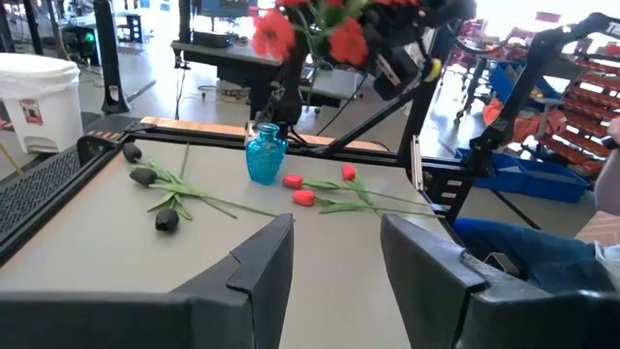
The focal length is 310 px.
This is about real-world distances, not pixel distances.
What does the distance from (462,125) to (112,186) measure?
4.054m

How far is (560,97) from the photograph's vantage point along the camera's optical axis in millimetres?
3190

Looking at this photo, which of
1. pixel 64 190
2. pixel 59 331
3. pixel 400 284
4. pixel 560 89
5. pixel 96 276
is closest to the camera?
pixel 59 331

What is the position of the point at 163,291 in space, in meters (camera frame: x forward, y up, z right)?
(0.416, -0.151, -0.199)

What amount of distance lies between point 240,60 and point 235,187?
76.9cm

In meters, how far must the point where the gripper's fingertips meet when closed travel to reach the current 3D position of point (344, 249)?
0.460

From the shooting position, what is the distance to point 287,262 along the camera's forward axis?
0.289 feet

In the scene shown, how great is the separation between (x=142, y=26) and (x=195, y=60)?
476.4 centimetres

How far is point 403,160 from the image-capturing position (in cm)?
88.3

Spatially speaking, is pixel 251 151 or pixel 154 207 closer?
pixel 154 207

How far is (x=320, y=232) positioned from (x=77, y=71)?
224.8cm

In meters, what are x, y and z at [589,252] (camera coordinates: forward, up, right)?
(0.861, -0.208, 0.769)

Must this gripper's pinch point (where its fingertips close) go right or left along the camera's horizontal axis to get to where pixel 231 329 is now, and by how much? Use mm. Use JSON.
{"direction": "left", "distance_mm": 22}

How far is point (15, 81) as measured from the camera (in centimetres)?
183.4

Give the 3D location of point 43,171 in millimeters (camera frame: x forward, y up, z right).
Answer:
(1005, 21, -873)

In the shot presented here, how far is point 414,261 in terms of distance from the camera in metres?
0.082

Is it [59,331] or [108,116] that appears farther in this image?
[108,116]

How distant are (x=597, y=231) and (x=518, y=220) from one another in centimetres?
62.4

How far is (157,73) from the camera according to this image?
13.256ft

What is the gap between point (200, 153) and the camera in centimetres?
75.9

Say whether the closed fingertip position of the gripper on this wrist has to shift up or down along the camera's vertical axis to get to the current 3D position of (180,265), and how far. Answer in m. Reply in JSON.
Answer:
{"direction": "down", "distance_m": 0.110}

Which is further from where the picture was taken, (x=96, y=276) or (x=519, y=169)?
(x=519, y=169)

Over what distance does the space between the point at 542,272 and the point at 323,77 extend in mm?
1146

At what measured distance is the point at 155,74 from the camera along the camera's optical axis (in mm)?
3979

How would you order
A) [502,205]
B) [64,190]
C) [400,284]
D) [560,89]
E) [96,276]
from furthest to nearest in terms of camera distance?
[560,89] → [502,205] → [64,190] → [96,276] → [400,284]

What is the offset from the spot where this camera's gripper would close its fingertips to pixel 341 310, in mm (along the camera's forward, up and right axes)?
(328, -167, 30)

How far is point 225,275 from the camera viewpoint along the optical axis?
0.208ft
